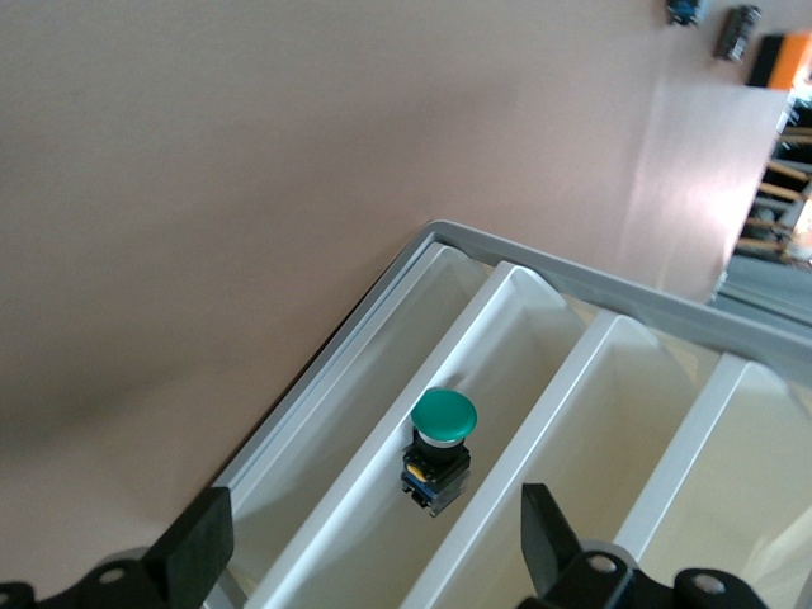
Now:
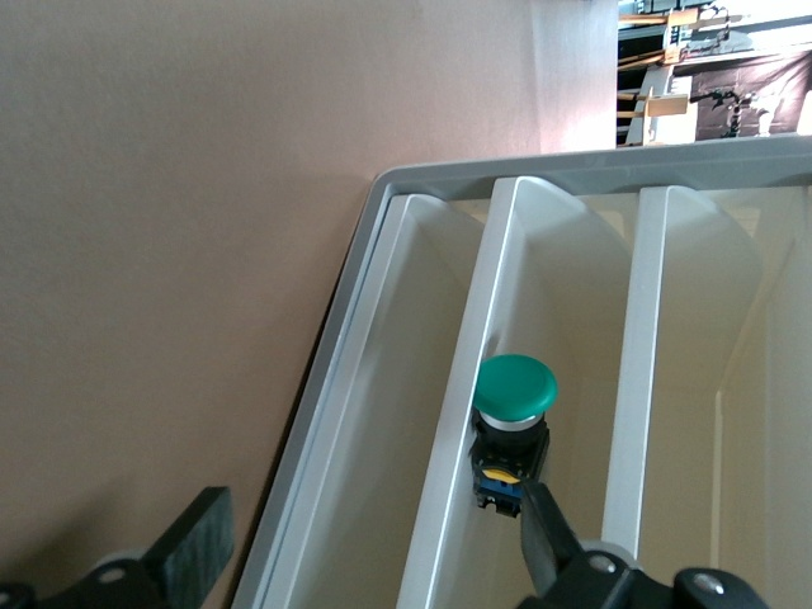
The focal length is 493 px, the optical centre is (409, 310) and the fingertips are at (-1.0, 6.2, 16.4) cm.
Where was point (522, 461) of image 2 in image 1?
[435, 469]
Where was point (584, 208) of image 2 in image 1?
[565, 304]
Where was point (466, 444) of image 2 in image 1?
[397, 441]
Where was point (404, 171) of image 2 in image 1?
[448, 225]
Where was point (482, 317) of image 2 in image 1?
[443, 356]
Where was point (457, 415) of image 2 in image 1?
[394, 418]
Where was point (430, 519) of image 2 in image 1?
[349, 478]
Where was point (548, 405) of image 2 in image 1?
[463, 436]
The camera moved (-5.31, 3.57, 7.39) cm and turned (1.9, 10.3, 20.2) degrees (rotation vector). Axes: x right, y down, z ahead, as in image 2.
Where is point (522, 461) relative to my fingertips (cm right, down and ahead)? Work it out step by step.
Match in image 1: (435, 469)
Lens distortion: small
Without the rotation = (435, 469) rotated by (-1.9, -10.3, -20.2) degrees = (405, 483)
Shift in x = 405 - 522 = -117 px
Pixels from centre = 405 - 409 = -4 px
Depth = (focal length * move right - pixels from centre * move ahead) / shift = (493 * (-5.31) - (-4) * 7.39) / (-117) = (-2617.83 - (-29.56)) / (-117) = -2588.27 / (-117) = 22.1 cm
Right of the camera = (x - centre x) * depth / focal length = (522 - 409) * 22.1 / 493 = 5.1 cm
Down from the camera = (y - centre y) * depth / focal length = (461 - 310) * 22.1 / 493 = 6.8 cm
Offset = (right, down, depth) - fingertips = (5.1, 6.8, 22.1) - (-1.0, 6.2, 16.4) = (6.1, 0.6, 5.7) cm
Between the fingers? no
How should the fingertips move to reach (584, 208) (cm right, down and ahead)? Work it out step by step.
Match in image 1: (565, 304)
Lens distortion: small
Without the rotation = (565, 304) rotated by (-1.9, -10.3, -20.2) degrees = (465, 284)
Shift in x = 465 - 584 = -119 px
Pixels from centre = 465 - 409 = 56 px
Depth = (focal length * move right - pixels from centre * move ahead) / shift = (493 * (-5.31) - 56 * 7.39) / (-119) = (-2617.83 - 413.84) / (-119) = -3031.67 / (-119) = 25.5 cm
Right of the camera = (x - centre x) * depth / focal length = (584 - 409) * 25.5 / 493 = 9.1 cm
Down from the camera = (y - centre y) * depth / focal length = (208 - 310) * 25.5 / 493 = -5.3 cm
Offset = (right, down, depth) - fingertips = (9.1, -5.3, 25.5) - (-1.0, 6.2, 16.4) = (10.1, -11.5, 9.1) cm
Between the fingers? no
